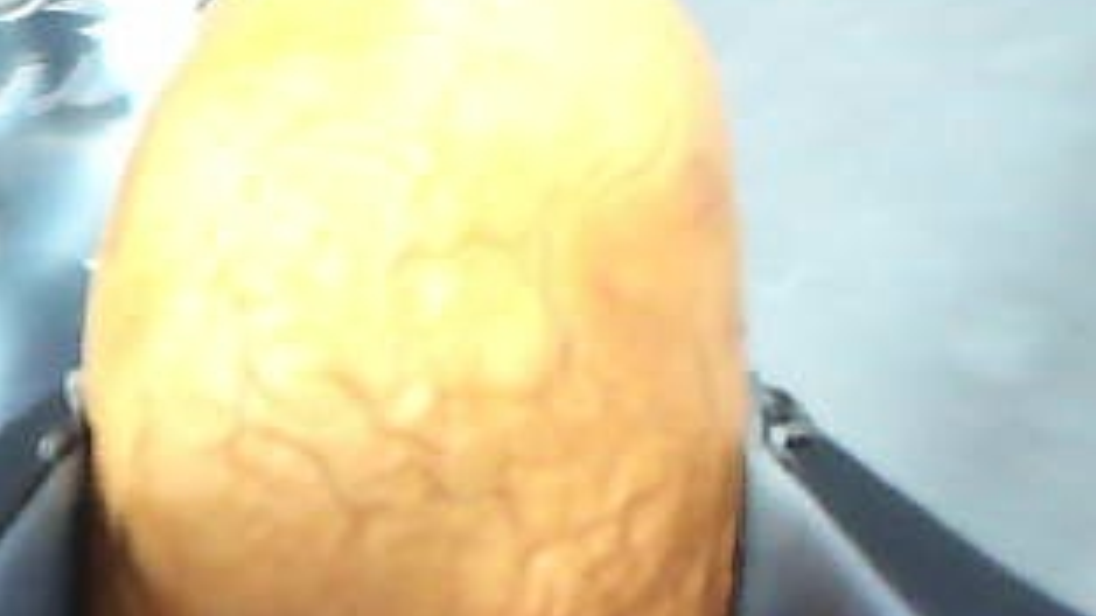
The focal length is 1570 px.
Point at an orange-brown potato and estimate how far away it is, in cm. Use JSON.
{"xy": [411, 362], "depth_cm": 10.7}
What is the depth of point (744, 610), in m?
0.13
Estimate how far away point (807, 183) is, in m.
0.53
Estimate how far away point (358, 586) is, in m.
0.11
